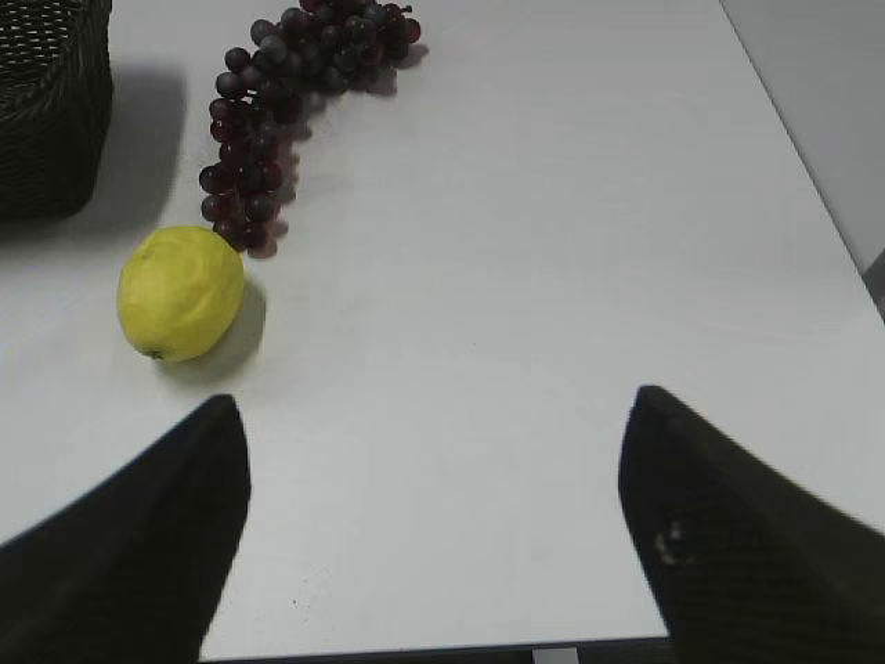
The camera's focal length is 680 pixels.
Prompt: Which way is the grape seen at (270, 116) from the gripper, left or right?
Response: left

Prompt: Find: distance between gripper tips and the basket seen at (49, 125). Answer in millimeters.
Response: roughly 359 mm

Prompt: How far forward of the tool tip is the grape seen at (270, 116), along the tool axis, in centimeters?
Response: roughly 39.1 cm

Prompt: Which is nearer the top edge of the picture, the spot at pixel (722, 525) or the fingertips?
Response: the fingertips

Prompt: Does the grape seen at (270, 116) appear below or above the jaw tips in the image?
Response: above

